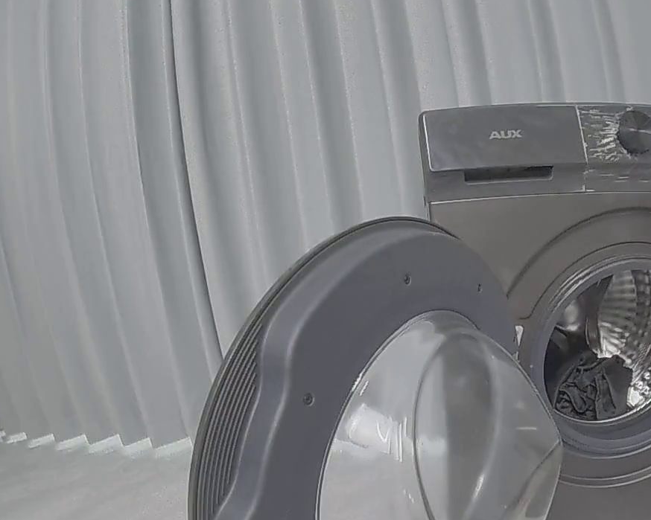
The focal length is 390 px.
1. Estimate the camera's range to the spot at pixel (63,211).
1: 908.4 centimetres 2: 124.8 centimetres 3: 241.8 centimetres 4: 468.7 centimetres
2: 124.8 centimetres
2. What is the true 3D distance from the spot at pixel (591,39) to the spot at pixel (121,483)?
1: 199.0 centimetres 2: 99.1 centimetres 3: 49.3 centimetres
1: 199.0 centimetres
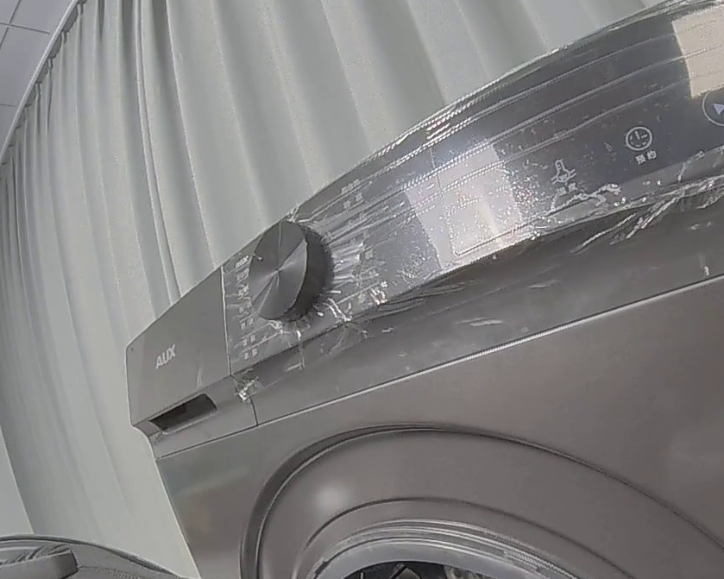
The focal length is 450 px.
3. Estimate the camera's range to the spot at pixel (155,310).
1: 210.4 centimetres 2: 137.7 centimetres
2: 137.7 centimetres
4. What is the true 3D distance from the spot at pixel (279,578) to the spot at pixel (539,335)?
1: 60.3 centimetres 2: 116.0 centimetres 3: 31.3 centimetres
3: 31.3 centimetres
